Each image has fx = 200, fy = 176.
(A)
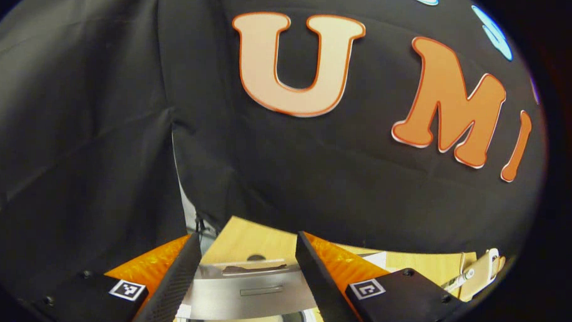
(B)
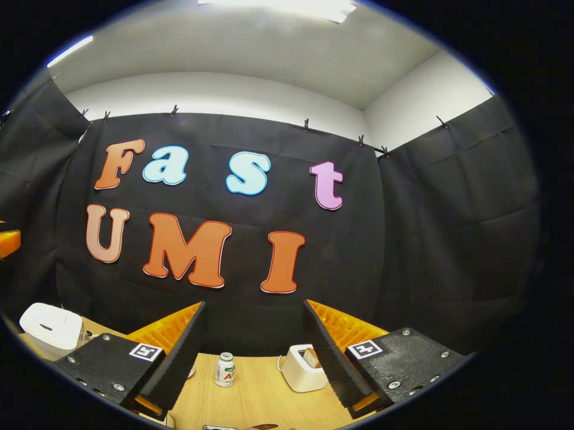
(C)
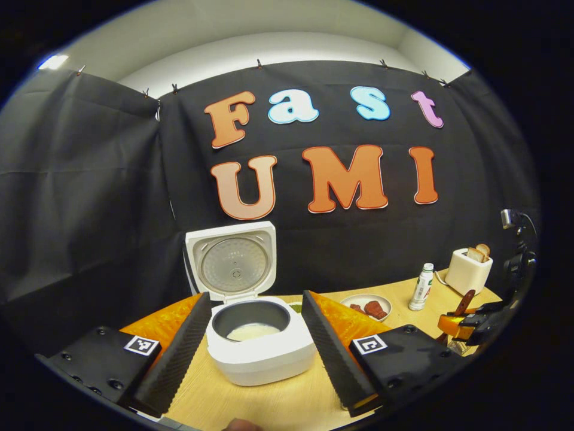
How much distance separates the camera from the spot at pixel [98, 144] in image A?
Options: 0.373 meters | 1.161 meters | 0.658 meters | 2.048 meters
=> 0.373 meters
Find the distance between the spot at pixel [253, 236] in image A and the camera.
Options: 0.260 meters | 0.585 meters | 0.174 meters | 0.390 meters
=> 0.585 meters
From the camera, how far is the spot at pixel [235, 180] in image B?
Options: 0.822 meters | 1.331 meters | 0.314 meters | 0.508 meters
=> 0.822 meters
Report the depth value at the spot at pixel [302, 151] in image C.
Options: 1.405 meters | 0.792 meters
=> 0.792 meters
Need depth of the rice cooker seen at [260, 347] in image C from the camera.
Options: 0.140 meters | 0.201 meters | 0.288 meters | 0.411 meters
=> 0.288 meters
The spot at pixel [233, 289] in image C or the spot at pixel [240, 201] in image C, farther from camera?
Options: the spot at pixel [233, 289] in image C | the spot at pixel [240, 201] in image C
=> the spot at pixel [240, 201] in image C
